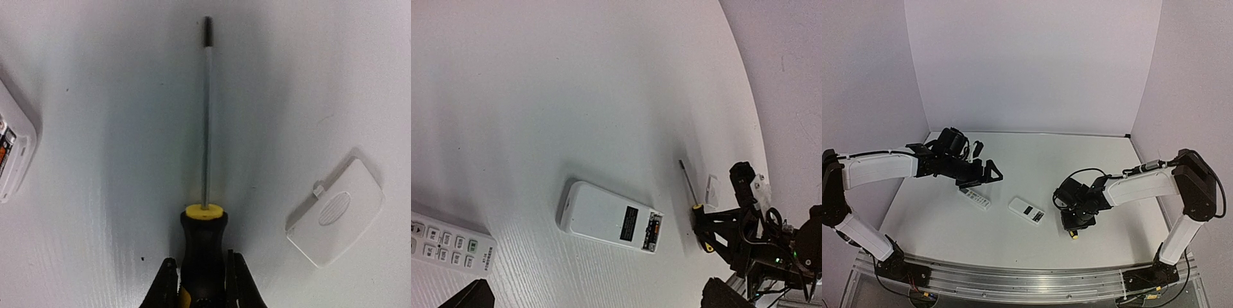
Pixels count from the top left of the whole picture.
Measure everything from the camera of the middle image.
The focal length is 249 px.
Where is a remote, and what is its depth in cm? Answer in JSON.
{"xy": [600, 214], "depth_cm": 24.8}
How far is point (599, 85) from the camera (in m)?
0.284
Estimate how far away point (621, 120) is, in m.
0.297
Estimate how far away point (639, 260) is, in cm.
29.3
